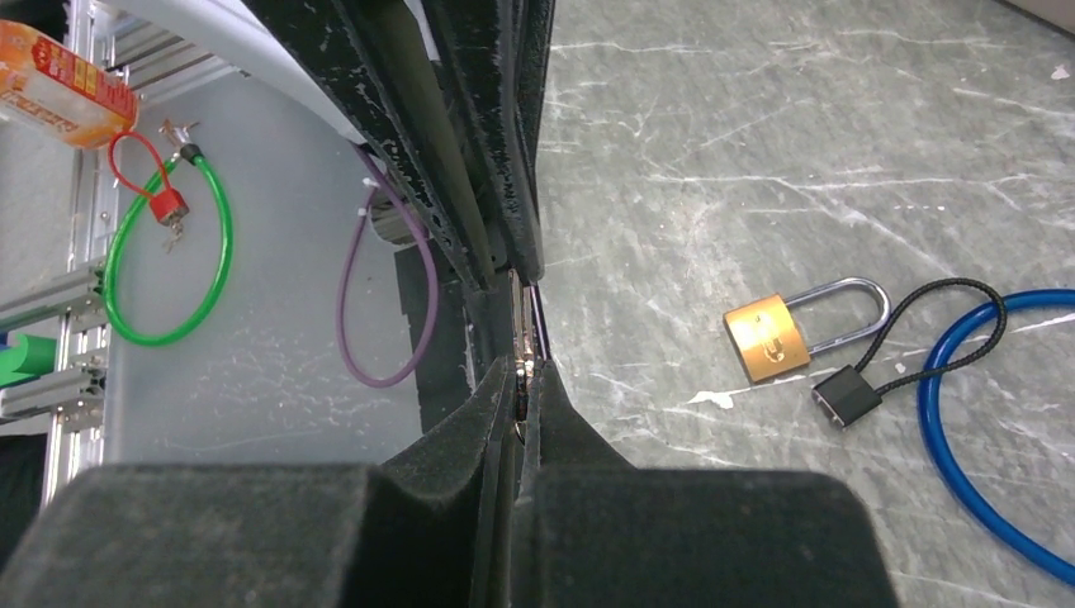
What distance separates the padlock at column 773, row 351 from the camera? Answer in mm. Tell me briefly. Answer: In camera coordinates, the padlock at column 773, row 351 has a depth of 411 mm.
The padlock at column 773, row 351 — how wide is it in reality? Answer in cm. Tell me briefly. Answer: The padlock at column 773, row 351 has a width of 4.6 cm.
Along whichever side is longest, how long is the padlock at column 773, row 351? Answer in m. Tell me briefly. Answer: Lengthwise, the padlock at column 773, row 351 comes in at around 0.117 m.
